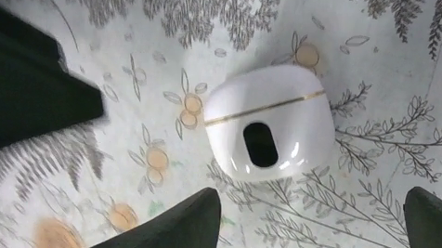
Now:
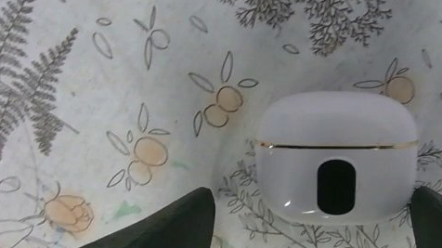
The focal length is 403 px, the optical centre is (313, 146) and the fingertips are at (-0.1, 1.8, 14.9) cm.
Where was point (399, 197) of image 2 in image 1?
[320, 140]
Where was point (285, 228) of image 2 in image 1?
[261, 195]
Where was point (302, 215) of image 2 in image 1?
[249, 175]
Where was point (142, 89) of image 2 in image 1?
[140, 115]
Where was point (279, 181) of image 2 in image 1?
[222, 150]
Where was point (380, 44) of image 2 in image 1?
[279, 25]
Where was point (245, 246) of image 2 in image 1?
[238, 217]
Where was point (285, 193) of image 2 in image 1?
[228, 160]
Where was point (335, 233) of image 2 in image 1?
[300, 190]
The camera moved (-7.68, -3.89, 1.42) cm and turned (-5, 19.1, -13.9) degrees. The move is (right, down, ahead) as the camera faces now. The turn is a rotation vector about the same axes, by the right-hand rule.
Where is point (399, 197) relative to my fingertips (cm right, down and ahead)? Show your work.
In image 1: (320, 140)
Lens distortion: small
Corrected for the turn = (320, 140) rotated by (5, -19.1, 13.9) degrees = (188, 88)
Parallax in x = 188 - 399 = -211 px
Pixels from centre = 188 - 313 = -125 px
Depth = (focal length * move right - pixels from centre * move ahead) / parallax = (403 * (-7.68) - (-125) * 1.42) / (-211) = (-3095.04 - (-177.5)) / (-211) = -2917.54 / (-211) = 13.8 cm
Right of the camera = (x - centre x) * depth / focal length = (399 - 313) * 13.8 / 403 = 2.9 cm
Down from the camera = (y - centre y) * depth / focal length = (197 - 146) * 13.8 / 403 = 1.7 cm
Offset = (right, down, depth) - fingertips = (2.9, 1.7, 13.8) - (-0.1, 1.8, 14.9) = (3.0, -0.1, -1.1) cm
Is that point where the fingertips would close? maybe
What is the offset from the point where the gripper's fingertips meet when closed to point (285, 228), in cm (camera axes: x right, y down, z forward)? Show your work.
In image 1: (261, 195)
Lens distortion: small
Corrected for the turn = (261, 195) rotated by (5, -19.1, 13.9) degrees = (107, 130)
Parallax in x = 107 - 285 = -178 px
Pixels from centre = 107 - 313 = -206 px
Depth = (focal length * move right - pixels from centre * move ahead) / parallax = (403 * (-7.68) - (-206) * 1.42) / (-178) = (-3095.04 - (-292.52)) / (-178) = -2802.52 / (-178) = 15.7 cm
Right of the camera = (x - centre x) * depth / focal length = (285 - 313) * 15.7 / 403 = -1.1 cm
Down from the camera = (y - centre y) * depth / focal length = (228 - 146) * 15.7 / 403 = 3.2 cm
Offset = (right, down, depth) - fingertips = (-1.1, 3.2, 15.7) - (-0.1, 1.8, 14.9) = (-1.0, 1.4, 0.8) cm
Is that point where the fingertips would close? maybe
